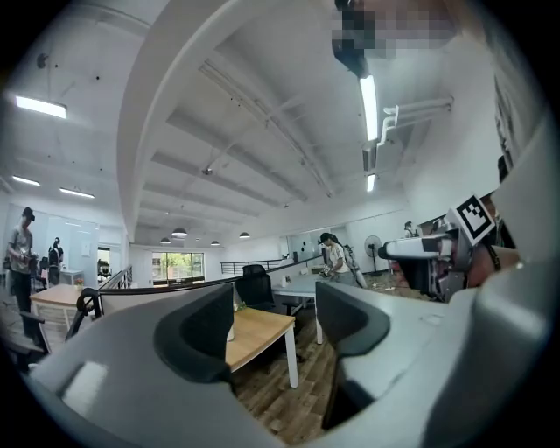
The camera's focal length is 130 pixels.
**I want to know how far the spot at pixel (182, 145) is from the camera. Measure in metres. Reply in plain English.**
Measured from the camera, the spot at pixel (182, 145) is 2.482 m away.

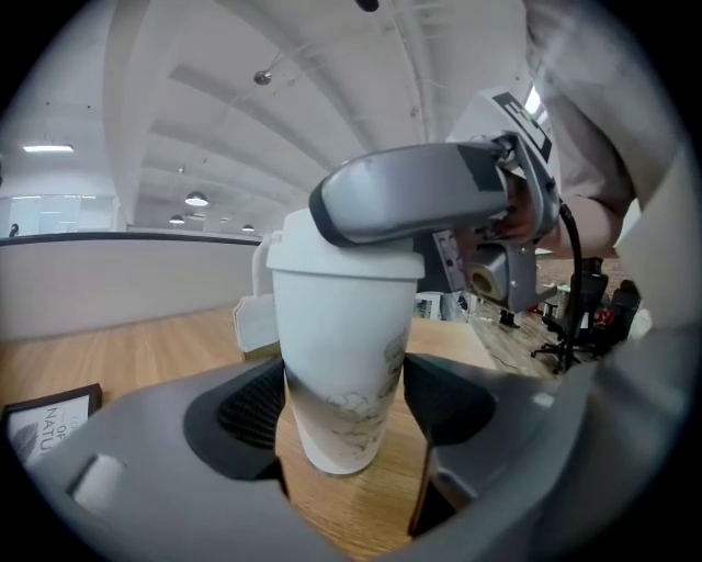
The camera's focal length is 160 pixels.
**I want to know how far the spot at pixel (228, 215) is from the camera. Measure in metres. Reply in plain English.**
Measured from the camera, the spot at pixel (228, 215) is 5.728 m away.

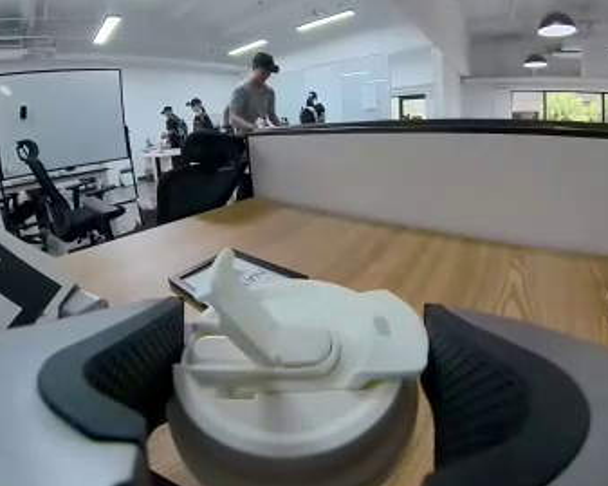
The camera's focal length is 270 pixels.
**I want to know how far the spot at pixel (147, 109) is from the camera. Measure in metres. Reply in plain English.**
Measured from the camera, the spot at pixel (147, 109) is 5.048 m away.

